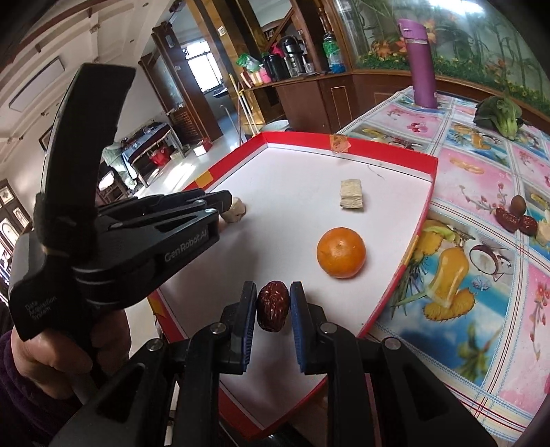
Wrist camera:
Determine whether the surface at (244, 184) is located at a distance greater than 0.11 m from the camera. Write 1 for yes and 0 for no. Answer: 1
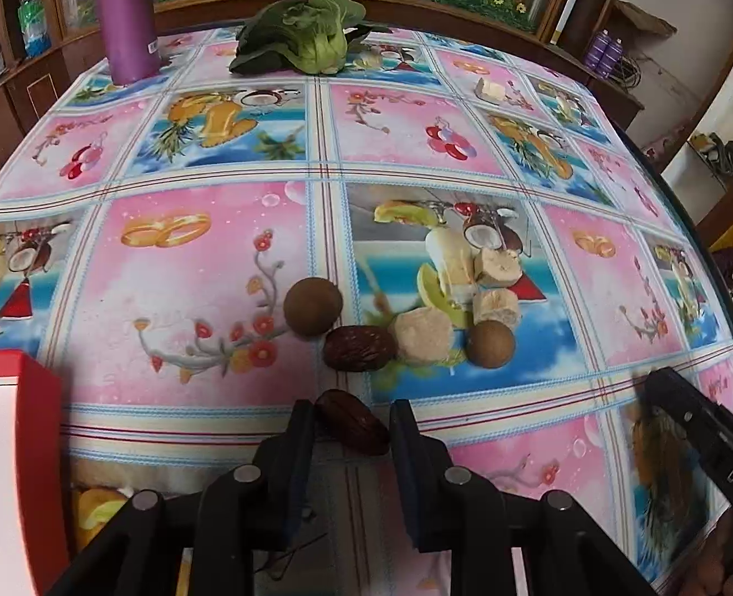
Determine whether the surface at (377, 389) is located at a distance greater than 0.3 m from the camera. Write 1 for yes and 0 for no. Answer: 0
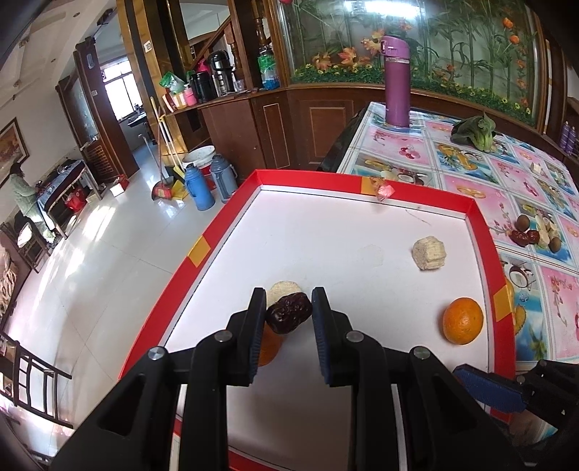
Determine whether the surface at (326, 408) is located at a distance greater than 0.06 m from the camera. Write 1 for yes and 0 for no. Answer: 1
